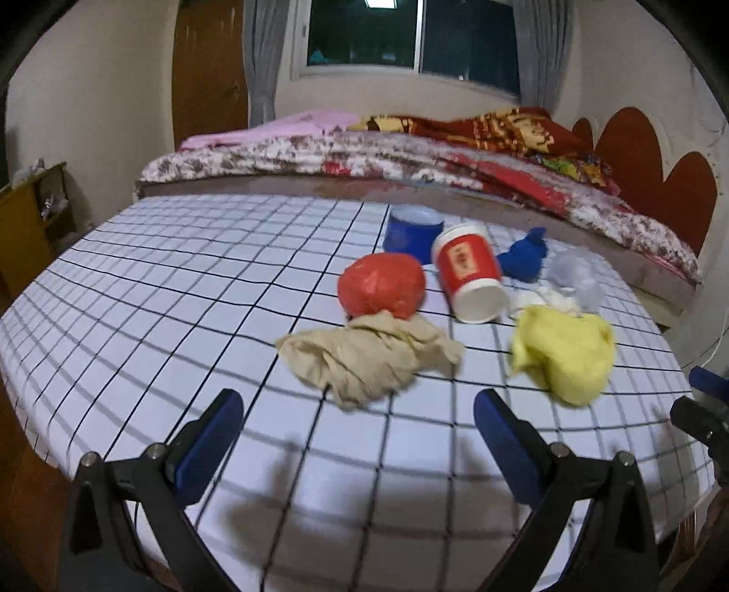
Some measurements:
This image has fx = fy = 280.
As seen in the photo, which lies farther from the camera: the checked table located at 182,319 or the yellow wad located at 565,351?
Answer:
the checked table
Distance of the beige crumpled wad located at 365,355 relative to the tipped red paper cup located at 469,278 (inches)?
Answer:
4.7 in
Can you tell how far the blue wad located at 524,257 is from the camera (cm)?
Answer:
30.2 cm
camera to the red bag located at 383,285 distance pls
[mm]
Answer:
201 mm
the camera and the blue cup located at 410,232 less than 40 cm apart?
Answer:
yes
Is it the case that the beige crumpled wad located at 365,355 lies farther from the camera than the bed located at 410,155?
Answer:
no
